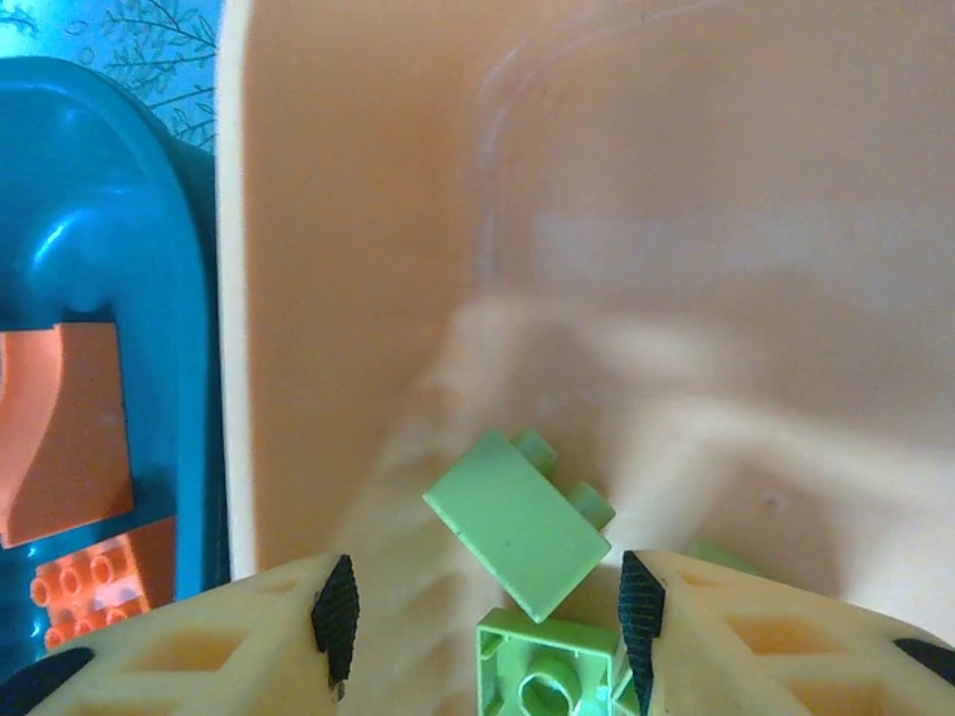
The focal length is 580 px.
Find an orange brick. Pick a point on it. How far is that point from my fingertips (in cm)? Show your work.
Where the fingertips would meet: pixel (489, 579), depth ≈ 9.3 cm
Orange brick: pixel (60, 449), depth ≈ 17.5 cm
Ahead = object depth − fingertip depth = 17.5 − 9.3 = 8.2 cm
Right of the fingertips ≈ -12.9 cm
Down from the fingertips ≈ -0.8 cm
Distance = √(ahead² + right² + down²) = √(8.2² + (-12.9)² + (-0.8)²) = 15.3 cm
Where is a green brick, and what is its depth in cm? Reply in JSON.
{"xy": [545, 679], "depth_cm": 12.9}
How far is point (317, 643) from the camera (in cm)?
7.2
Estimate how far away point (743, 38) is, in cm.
11.4
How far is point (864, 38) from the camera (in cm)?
10.7
